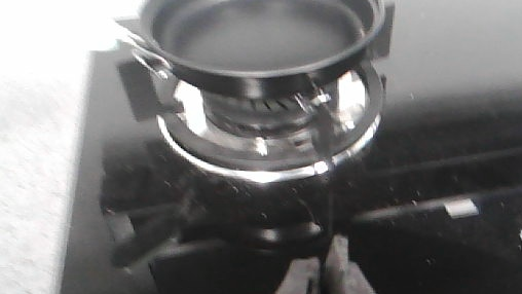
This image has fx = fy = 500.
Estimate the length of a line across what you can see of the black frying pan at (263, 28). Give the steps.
Real size ~ 15.2 cm
Edges: (142, 29), (379, 29)
Size in pixels = 379 - 142 = 237 px
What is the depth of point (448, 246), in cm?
31.6
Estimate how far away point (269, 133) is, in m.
0.361
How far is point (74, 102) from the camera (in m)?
0.419
